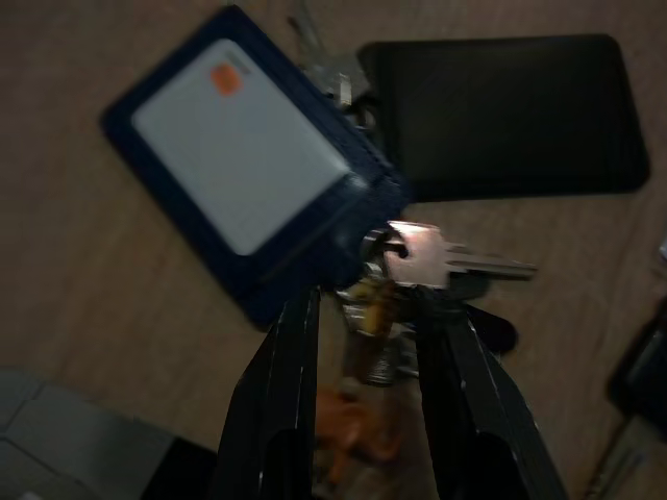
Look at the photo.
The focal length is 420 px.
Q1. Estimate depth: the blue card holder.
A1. 0.151 metres

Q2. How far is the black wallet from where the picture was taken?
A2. 0.162 metres

